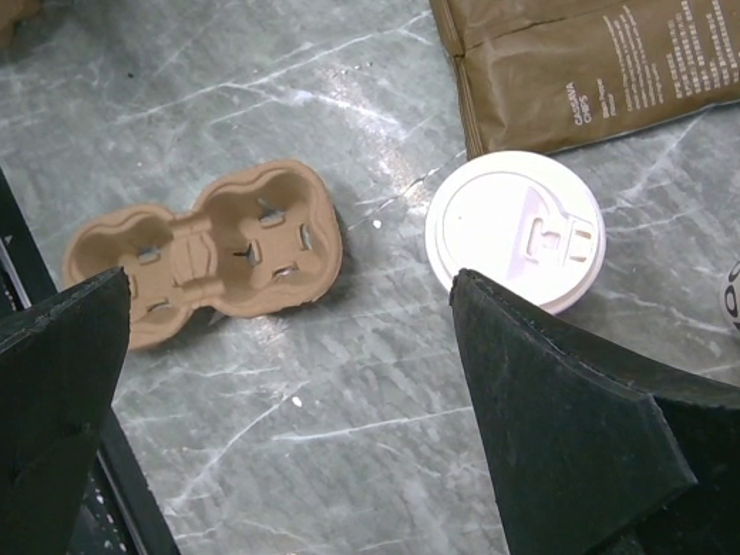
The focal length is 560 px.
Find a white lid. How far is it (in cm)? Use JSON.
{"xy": [514, 231], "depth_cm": 28.3}
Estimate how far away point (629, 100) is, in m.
0.371
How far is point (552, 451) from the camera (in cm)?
8.8
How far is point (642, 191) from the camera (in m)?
0.378
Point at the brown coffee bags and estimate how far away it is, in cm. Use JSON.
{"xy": [585, 16], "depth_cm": 37.9}
